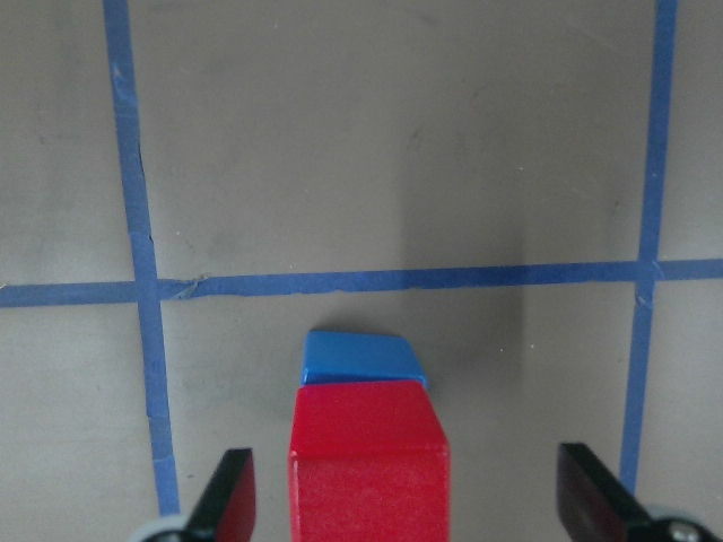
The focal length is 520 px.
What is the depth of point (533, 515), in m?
0.276
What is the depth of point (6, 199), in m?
0.225
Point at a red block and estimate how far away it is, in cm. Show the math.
Position in the image: (369, 448)
Edge pixels: (289, 461), (449, 461)
Apparent size = 449 - 289 = 160 px
Actual size: about 4.9 cm
Depth = focal length * actual size / apparent size = 520 * 4.9 / 160 = 15.9 cm
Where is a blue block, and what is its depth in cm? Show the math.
Position in the image: (334, 356)
Edge pixels: (304, 357), (416, 359)
Apparent size = sqrt((416 - 304)^2 + (359 - 357)^2) = 112 px
Actual size: about 4.7 cm
Depth = focal length * actual size / apparent size = 520 * 4.7 / 112 = 21.8 cm
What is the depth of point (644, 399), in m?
0.267
